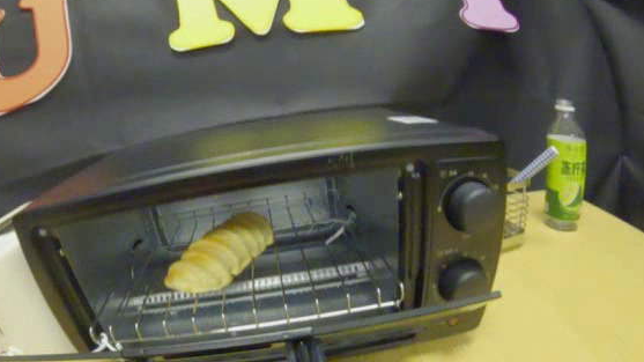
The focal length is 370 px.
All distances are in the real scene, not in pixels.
**Question:** Measure the straight-line distance from pixel 54,27 to pixel 441,354. Roughly is fine.
**Answer:** 808 mm

**Question:** what depth is pixel 1,261 at
Roughly is fine.
**Answer:** 208 mm

**Question:** What's the straight distance from pixel 190,93 over to pixel 124,221? Roughly is fine.
**Answer:** 352 mm

**Question:** the depth at pixel 124,221? Roughly is fine.
**Answer:** 324 mm

**Question:** What is the depth value of pixel 561,275? Roughly is fine.
**Answer:** 357 mm

**Question:** camera-to-pixel 190,93 minus camera-to-pixel 441,354? Roughly is fine.
**Answer:** 333 mm

